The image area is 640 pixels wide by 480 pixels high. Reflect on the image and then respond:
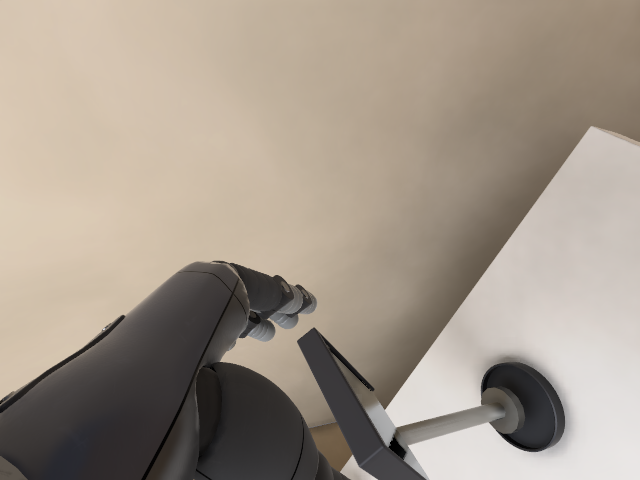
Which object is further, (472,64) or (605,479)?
(472,64)

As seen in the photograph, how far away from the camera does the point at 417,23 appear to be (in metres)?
0.534

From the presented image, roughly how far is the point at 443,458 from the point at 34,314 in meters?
0.767

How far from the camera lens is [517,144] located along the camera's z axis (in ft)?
2.515

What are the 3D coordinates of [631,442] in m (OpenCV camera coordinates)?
(0.332, 0.216, 0.374)

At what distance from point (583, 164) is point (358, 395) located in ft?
1.244

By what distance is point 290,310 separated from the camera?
19.1 centimetres

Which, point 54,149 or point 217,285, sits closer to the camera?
point 217,285

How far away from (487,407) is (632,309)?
0.198 m

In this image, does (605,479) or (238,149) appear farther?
(238,149)

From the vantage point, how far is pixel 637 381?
37.1cm

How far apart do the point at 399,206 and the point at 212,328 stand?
0.698 m

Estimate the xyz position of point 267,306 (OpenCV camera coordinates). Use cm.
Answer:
(-2.5, 3.2, 16.8)

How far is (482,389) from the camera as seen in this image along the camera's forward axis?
0.522 meters

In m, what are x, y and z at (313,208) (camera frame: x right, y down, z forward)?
(-0.013, -0.062, 0.689)

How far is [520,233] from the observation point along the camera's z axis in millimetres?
492

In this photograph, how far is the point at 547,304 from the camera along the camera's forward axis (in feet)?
1.498

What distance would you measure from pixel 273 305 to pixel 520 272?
440 millimetres

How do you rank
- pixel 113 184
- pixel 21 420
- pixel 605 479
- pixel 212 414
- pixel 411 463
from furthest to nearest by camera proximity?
pixel 113 184
pixel 605 479
pixel 411 463
pixel 212 414
pixel 21 420

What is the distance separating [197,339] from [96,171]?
0.526 metres

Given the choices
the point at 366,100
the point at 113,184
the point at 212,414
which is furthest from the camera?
the point at 366,100

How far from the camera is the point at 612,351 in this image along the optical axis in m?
0.391

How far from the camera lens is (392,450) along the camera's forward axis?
0.282 meters
